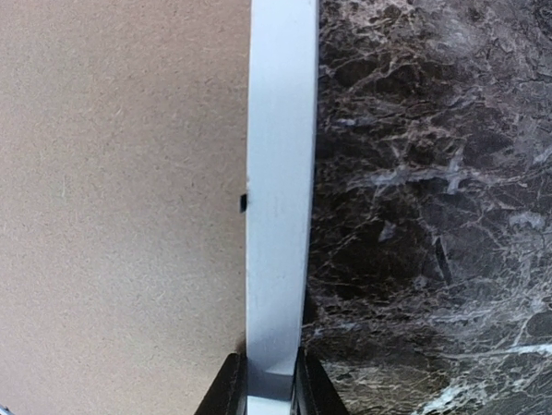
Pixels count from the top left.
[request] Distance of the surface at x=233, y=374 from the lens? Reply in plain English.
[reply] From where the picture was taken, the surface at x=233, y=374 is about 7.8 centimetres away.
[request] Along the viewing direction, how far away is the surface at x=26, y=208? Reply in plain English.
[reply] The image puts the surface at x=26, y=208 at a depth of 9.5 centimetres.
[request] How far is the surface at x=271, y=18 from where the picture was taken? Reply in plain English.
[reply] The z-distance from the camera to the surface at x=271, y=18 is 7.3 centimetres.
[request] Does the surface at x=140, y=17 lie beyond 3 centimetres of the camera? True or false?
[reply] true
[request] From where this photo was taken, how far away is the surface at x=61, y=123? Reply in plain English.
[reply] The surface at x=61, y=123 lies at roughly 8.4 centimetres from the camera.
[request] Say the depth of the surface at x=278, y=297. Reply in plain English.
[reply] The camera is separated from the surface at x=278, y=297 by 8.8 centimetres.
